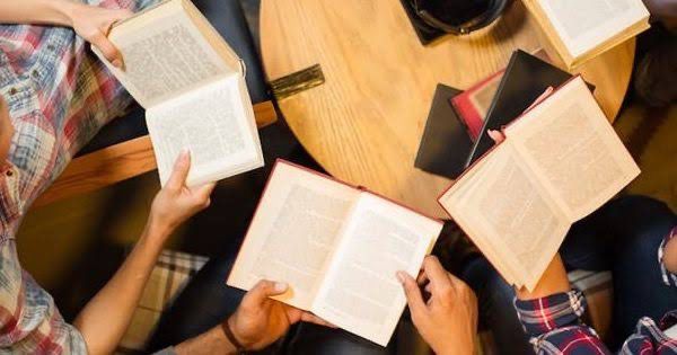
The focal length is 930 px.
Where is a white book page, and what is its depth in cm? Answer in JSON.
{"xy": [374, 267], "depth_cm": 136.6}
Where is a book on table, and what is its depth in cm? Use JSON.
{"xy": [334, 250], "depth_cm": 137.1}
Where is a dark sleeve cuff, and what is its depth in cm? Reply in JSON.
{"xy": [551, 312], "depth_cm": 136.2}
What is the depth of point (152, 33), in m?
1.305
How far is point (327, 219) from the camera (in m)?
1.364
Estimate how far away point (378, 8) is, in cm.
141.4
